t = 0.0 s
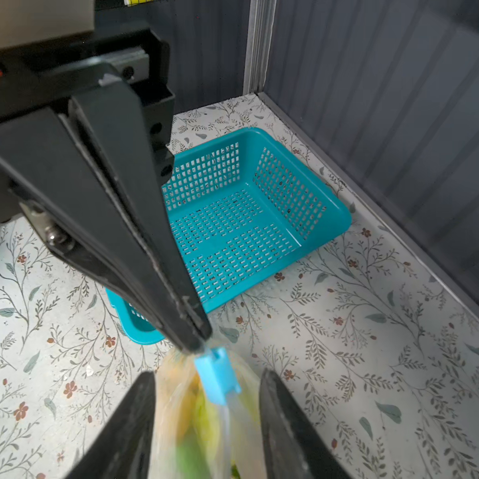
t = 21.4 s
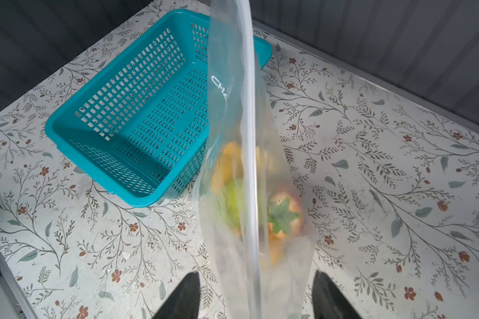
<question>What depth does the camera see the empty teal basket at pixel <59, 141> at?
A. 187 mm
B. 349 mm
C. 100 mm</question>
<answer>B</answer>
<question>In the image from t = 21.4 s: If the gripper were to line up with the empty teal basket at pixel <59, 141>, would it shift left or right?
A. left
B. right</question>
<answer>A</answer>
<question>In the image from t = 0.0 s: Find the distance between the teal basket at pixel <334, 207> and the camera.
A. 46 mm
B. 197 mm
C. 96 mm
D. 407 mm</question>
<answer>D</answer>
